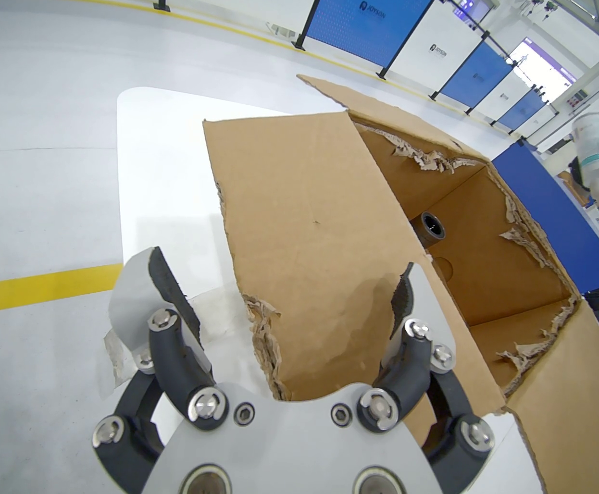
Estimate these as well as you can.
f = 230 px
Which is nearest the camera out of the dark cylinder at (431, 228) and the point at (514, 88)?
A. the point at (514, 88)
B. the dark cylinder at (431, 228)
B

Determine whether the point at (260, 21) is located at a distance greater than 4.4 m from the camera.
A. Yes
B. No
B

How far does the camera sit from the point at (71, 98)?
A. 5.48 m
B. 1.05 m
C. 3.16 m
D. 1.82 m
B

